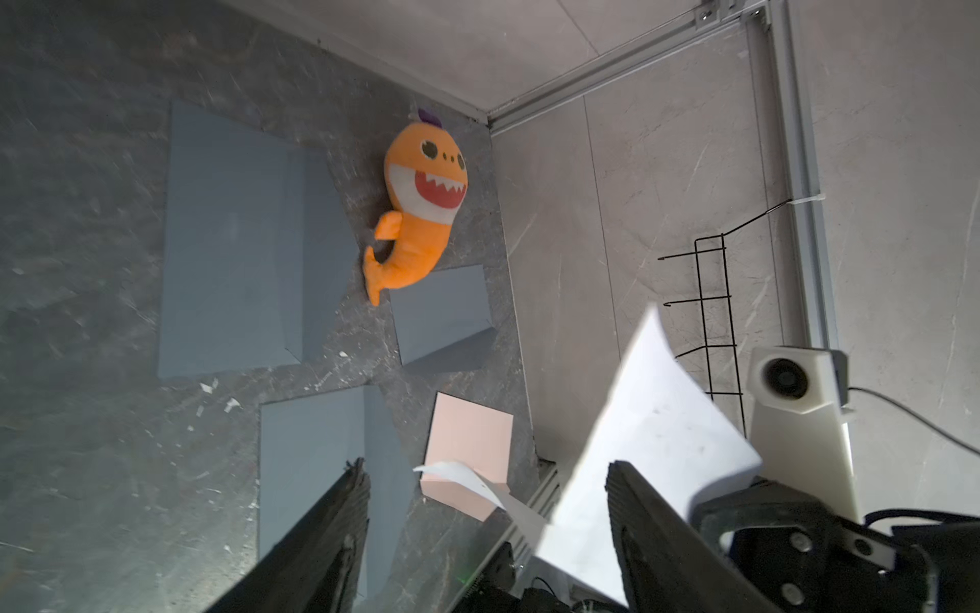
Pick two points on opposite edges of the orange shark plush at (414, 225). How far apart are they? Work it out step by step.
Physical size ~ 21.0 cm
Opposite edges: (402, 287), (437, 119)
Apparent size = sqrt((437 - 402)**2 + (287 - 119)**2) = 172 px
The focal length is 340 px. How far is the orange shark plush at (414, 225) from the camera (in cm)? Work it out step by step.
Distance from the camera = focal length * physical size / apparent size = 340 * 21.0 / 172 = 41.5 cm
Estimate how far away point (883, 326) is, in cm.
46.8
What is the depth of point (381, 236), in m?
0.427
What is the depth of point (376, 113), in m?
0.471
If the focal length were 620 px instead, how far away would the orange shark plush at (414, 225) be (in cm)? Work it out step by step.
Distance from the camera = focal length * physical size / apparent size = 620 * 21.0 / 172 = 75.7 cm
